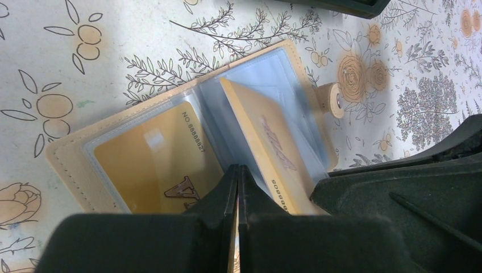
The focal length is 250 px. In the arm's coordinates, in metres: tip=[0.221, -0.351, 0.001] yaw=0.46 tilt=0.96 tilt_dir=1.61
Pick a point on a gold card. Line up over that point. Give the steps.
Gold card: at (158, 160)
Going straight down, the gripper lands at: (238, 169)
Error right in the image ≈ -0.047 m
Error up in the image ≈ 0.008 m
Image right, in the arm's axes = (cos(yaw), sin(yaw)) = (cos(0.46), sin(0.46)) = (0.896, 0.444)
Image up, in the arm's axes = (-sin(yaw), cos(yaw)) = (-0.444, 0.896)
Move = error right × image right + error up × image up = -0.047 × (0.896, 0.444) + 0.008 × (-0.444, 0.896) = (-0.046, -0.014) m
Target = tip + move = (0.221, -0.351) + (-0.046, -0.014) = (0.175, -0.365) m
Distance to move = √((-0.046)² + (-0.014)²) = 0.048 m
Lined up to begin with (within 0.02 m)? 0.048 ≥ 0.02, so no
